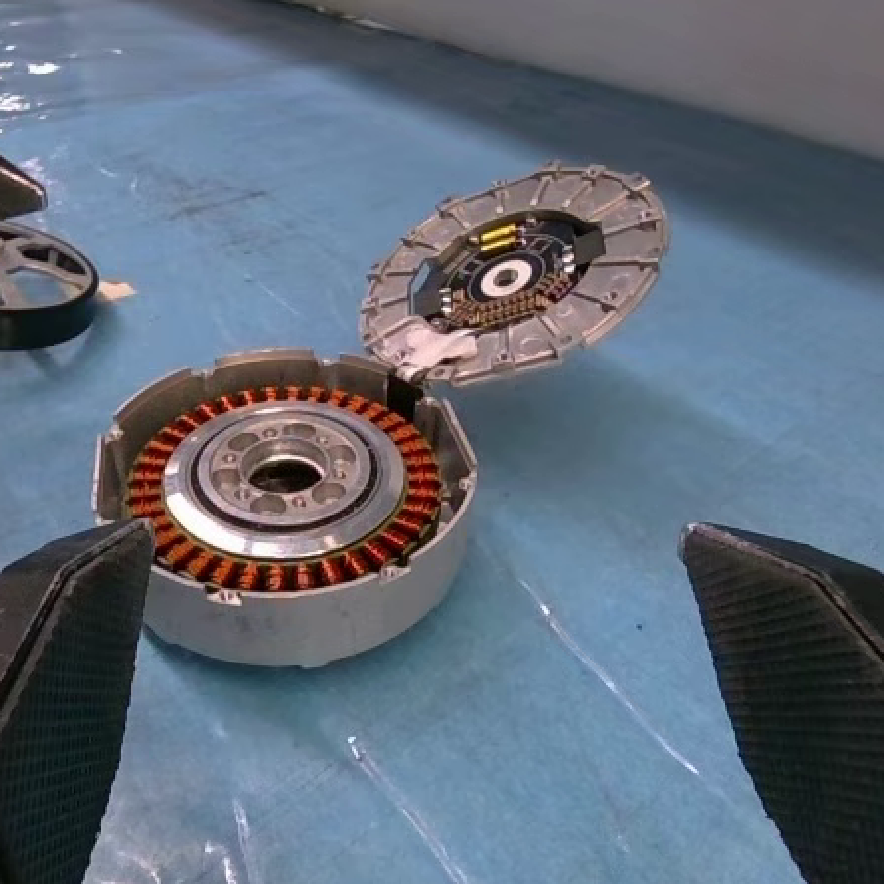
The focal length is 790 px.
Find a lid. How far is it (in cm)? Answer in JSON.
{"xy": [523, 269], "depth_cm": 23.3}
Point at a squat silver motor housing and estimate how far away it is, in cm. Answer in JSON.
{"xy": [306, 630], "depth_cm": 17.0}
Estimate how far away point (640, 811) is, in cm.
16.2
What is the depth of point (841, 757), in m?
0.071
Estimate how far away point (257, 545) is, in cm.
17.7
